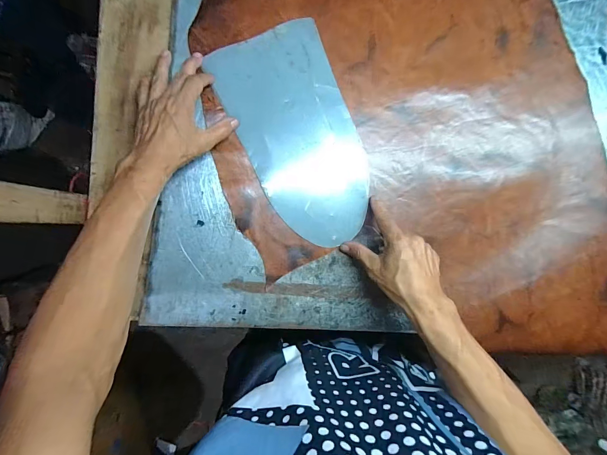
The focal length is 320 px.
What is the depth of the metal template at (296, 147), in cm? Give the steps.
Opposite edges: (255, 35), (339, 245)
Real size ~ 31.5 cm
Size in the image = sqrt((339 - 255)**2 + (245 - 35)**2) = 226 px
Depth = focal length * real size / size in the image = 320 * 31.5 / 226 = 44.6 cm
